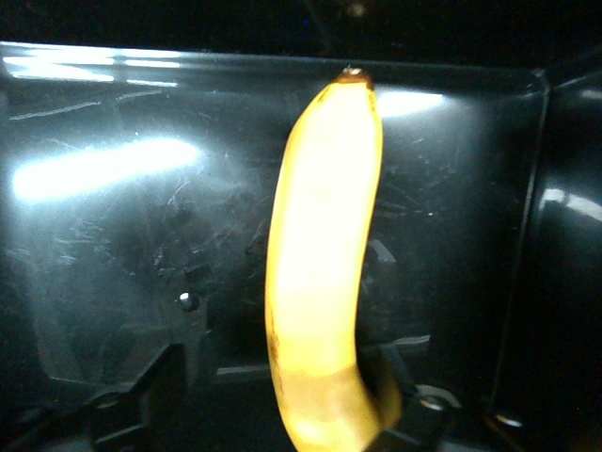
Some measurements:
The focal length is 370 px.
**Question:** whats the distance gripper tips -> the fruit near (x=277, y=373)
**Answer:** 0.036 m

